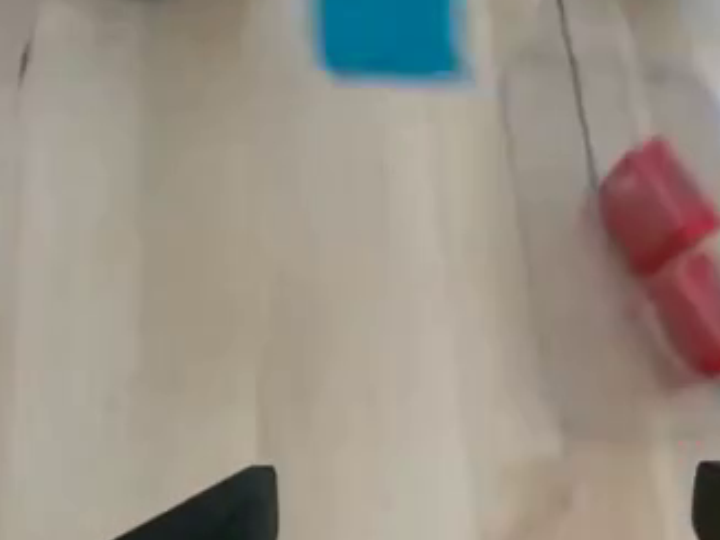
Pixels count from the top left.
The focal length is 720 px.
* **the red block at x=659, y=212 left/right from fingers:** right by 10 cm
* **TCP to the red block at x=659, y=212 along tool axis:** 26 cm
